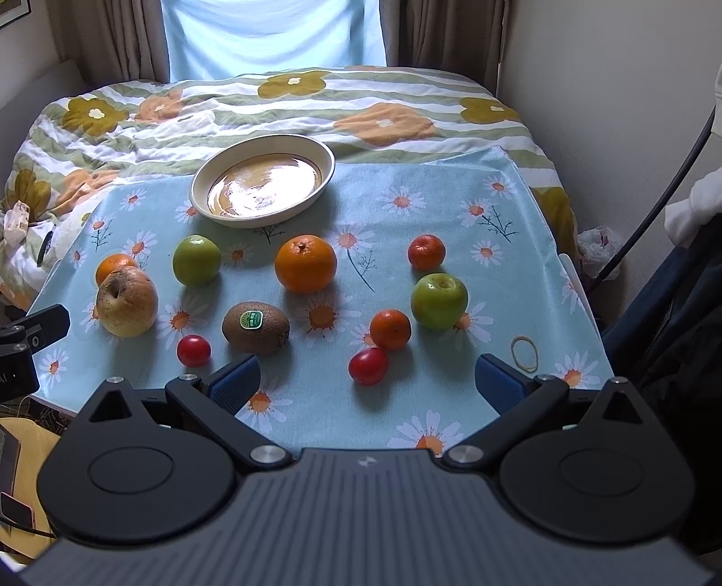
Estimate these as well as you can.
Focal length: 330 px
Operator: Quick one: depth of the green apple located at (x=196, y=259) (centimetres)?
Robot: It's about 31.3 centimetres away.
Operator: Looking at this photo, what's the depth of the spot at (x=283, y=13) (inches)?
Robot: Roughly 47.4 inches from the viewpoint.
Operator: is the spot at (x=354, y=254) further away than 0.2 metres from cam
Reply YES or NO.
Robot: YES
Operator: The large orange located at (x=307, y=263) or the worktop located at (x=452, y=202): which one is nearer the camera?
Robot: The large orange sits closer.
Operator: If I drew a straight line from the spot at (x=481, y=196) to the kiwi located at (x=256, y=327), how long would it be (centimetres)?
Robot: Around 33.6 centimetres, point to point.
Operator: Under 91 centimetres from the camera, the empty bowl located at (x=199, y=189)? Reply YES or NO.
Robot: YES
